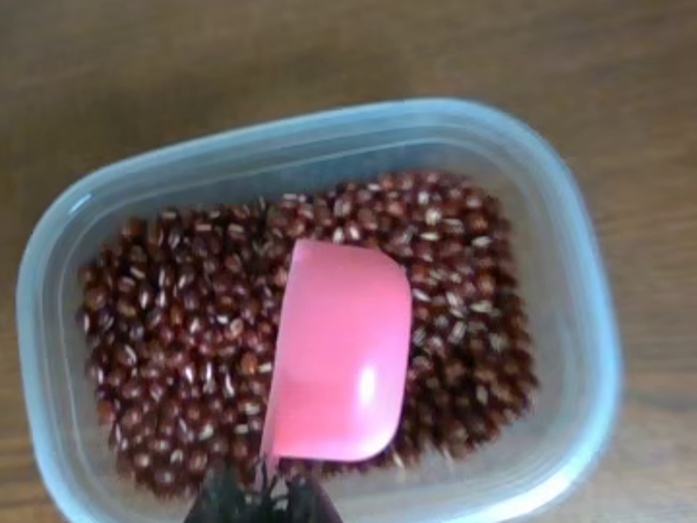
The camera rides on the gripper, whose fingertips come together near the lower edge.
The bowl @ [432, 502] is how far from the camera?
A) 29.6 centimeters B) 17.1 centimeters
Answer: B
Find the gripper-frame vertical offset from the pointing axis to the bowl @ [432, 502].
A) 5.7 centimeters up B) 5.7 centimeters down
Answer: B
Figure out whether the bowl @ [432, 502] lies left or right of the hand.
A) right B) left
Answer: A
